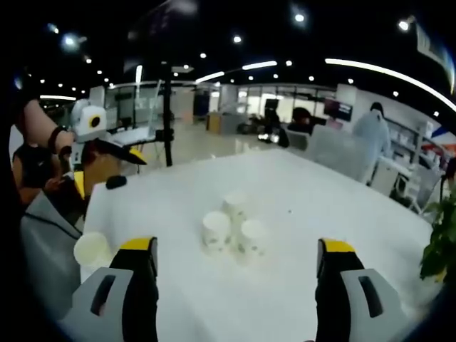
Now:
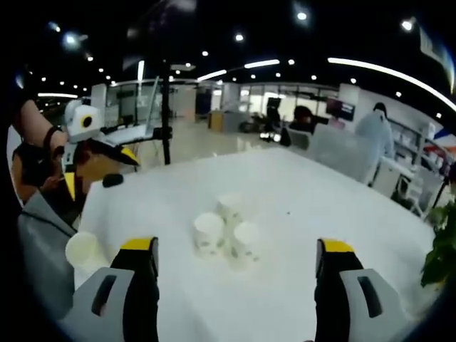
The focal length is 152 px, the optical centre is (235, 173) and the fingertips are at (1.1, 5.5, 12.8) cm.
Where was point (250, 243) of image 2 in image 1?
[256, 239]
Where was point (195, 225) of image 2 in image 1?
[204, 223]
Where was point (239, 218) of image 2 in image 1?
[243, 216]
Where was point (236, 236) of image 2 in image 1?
[243, 233]
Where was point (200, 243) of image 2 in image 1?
[208, 240]
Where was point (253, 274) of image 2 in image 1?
[258, 271]
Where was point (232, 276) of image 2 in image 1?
[237, 274]
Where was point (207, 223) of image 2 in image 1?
[215, 221]
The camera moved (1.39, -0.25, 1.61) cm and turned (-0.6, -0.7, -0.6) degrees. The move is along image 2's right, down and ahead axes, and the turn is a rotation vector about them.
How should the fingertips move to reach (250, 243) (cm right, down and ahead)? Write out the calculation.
Match in image 1: (256, 239)
Lens distortion: small
Corrected for the turn = (256, 239) rotated by (0.6, 0.7, 0.6) degrees = (257, 237)
Parallax in x = 257 − 250 = 7 px, too small to triangulate
Estimated depth ≈ 21.8 cm
Right of the camera ≈ 2.3 cm
Down from the camera ≈ 10.8 cm
From the fingertips = (right, down, depth) − fingertips = (2.3, 10.8, 21.8) − (1.1, 5.5, 12.8) = (1.2, 5.3, 9.0) cm
Between the fingers? no
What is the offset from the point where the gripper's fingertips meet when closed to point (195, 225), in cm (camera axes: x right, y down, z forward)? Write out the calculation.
Match in image 1: (204, 223)
Lens distortion: small
Corrected for the turn = (204, 223) rotated by (0.6, 0.7, 0.6) degrees = (206, 221)
Parallax in x = 206 − 195 = 11 px
Pixels from centre = 206 − 235 = -29 px
Depth = (focal length × move right − pixels from centre × move ahead) ÷ parallax = (152 × 1.39 − (-29) × 1.61) ÷ 11 = (211.28 − (-46.69)) ÷ 11 = 257.97 ÷ 11 = 23.5 cm
Right of the camera ≈ -6.7 cm
Down from the camera ≈ 8.6 cm
From the fingertips = (right, down, depth) − fingertips = (-6.7, 8.6, 23.5) − (1.1, 5.5, 12.8) = (-7.8, 3.1, 10.7) cm
Between the fingers? no
